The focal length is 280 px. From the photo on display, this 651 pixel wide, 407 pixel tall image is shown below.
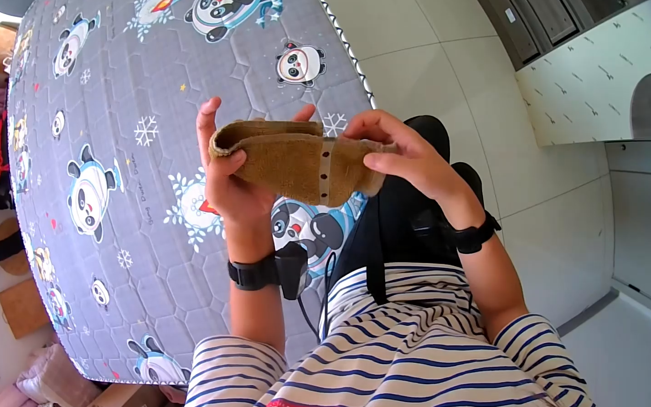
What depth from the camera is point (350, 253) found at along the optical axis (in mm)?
499

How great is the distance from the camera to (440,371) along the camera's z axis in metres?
0.196

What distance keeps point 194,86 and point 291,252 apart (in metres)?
0.513

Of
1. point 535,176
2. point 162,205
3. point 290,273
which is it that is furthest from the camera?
point 535,176

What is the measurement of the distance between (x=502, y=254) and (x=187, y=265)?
66.2cm

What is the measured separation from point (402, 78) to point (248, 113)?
2.345 m

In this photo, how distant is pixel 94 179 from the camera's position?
0.629 m

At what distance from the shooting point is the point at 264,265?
1.044 ft

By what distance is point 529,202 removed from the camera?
3.237ft

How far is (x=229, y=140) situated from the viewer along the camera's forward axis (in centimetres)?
22.0

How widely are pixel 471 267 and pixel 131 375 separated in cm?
108.5

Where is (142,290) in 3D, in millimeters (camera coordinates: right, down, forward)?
(-513, 235, 641)

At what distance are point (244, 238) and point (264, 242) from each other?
28 millimetres

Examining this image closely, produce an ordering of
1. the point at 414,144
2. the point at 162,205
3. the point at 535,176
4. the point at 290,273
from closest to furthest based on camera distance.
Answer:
the point at 414,144
the point at 290,273
the point at 162,205
the point at 535,176

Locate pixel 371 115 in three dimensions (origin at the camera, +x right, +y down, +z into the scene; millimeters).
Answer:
(46, -88, 268)

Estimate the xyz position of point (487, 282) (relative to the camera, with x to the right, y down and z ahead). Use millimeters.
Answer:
(213, 96, 312)

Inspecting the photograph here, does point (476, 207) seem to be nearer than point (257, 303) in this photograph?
Yes

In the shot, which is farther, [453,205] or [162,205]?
[162,205]

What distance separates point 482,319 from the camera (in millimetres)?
337

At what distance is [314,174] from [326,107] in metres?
0.322

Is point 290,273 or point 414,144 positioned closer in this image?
point 414,144

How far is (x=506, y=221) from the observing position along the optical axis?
1.021 meters

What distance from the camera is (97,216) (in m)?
0.640
